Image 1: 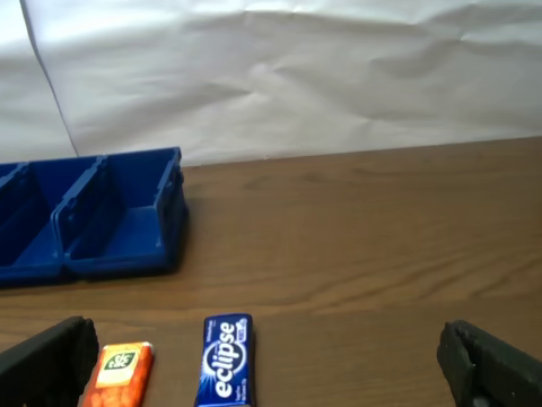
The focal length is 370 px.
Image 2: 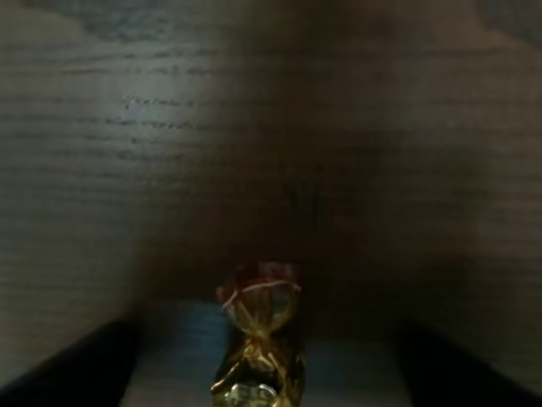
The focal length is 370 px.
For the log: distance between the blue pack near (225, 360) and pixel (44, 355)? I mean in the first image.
about 0.200 m
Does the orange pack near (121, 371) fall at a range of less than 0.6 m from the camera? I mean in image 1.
yes
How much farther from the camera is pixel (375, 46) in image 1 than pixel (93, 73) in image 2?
0.444 m
